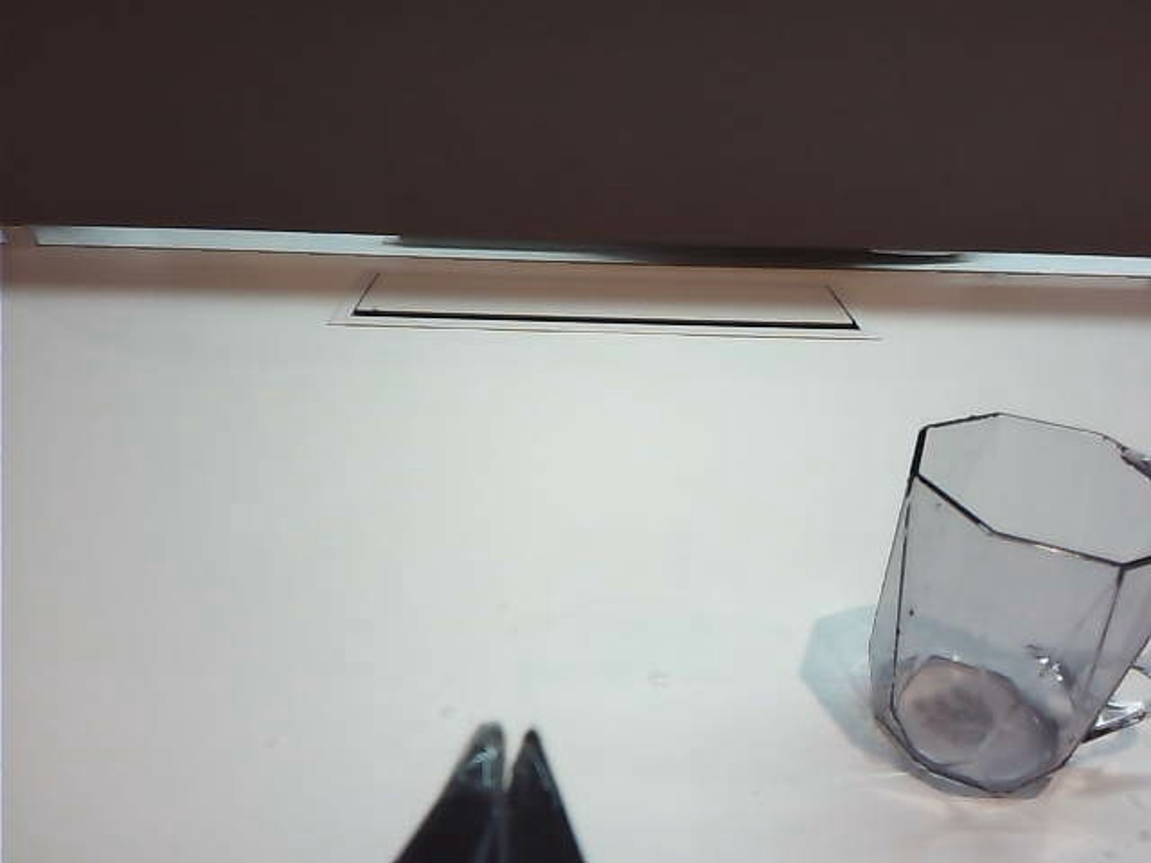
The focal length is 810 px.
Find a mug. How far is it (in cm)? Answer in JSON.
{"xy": [1017, 603], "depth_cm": 22.0}
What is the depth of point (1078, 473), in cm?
26.7
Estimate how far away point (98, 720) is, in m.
0.28
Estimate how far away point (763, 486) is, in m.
0.42
